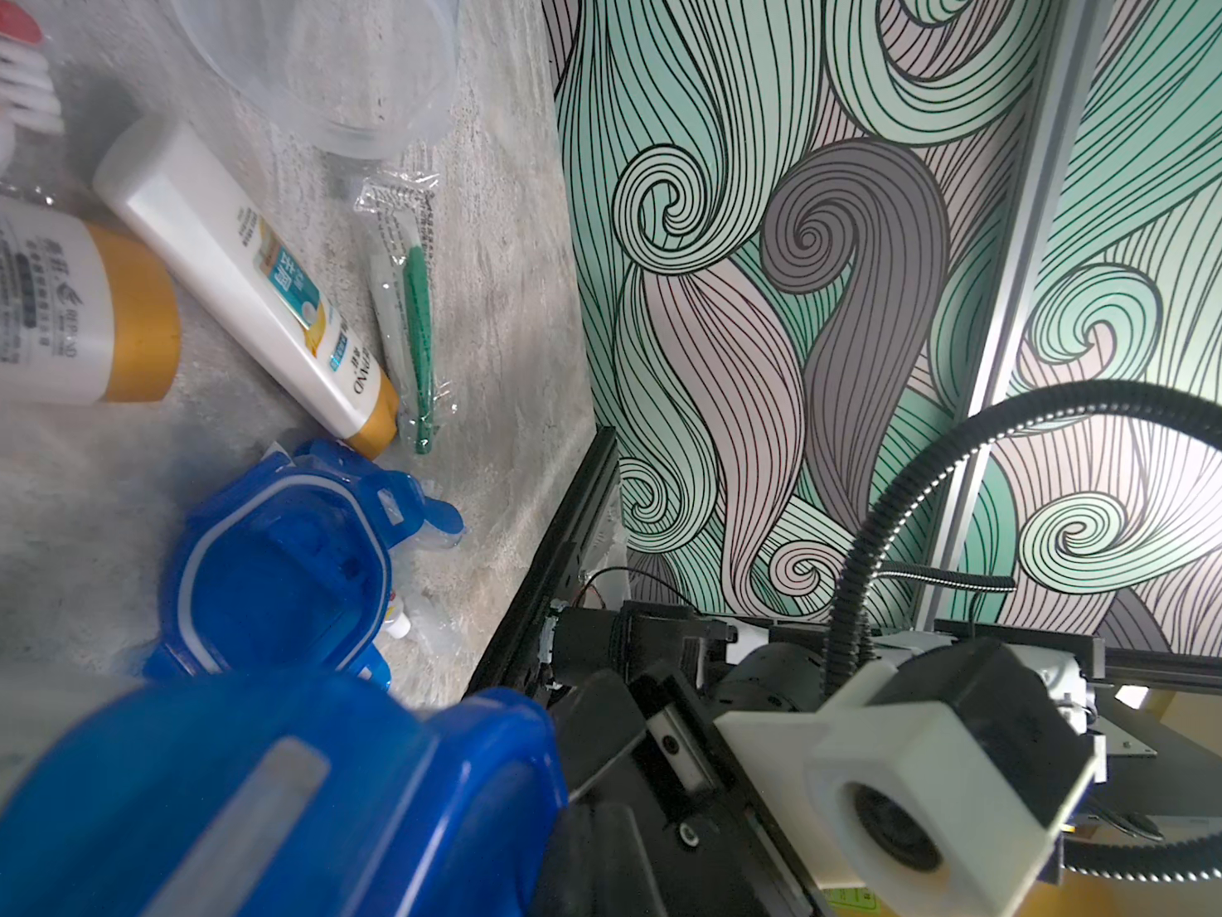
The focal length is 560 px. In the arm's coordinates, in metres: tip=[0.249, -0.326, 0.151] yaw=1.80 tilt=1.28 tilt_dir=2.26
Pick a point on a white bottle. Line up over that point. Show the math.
White bottle: at (162, 181)
Going straight down, the gripper lands at: (48, 717)
Error right in the image ≈ 0.017 m
Error up in the image ≈ 0.131 m
Image right, in the arm's axes = (cos(yaw), sin(yaw)) = (cos(1.80), sin(1.80)) = (-0.227, 0.974)
Image up, in the arm's axes = (-sin(yaw), cos(yaw)) = (-0.974, -0.227)
Move = error right × image right + error up × image up = 0.017 × (-0.227, 0.974) + 0.131 × (-0.974, -0.227) = (-0.131, -0.013) m
New position = tip + move = (0.249, -0.326) + (-0.131, -0.013) = (0.118, -0.339) m
Distance to move = √((-0.131)² + (-0.013)²) = 0.132 m
Lined up before the move (within 0.02 m)? 0.132 ≥ 0.02, so no
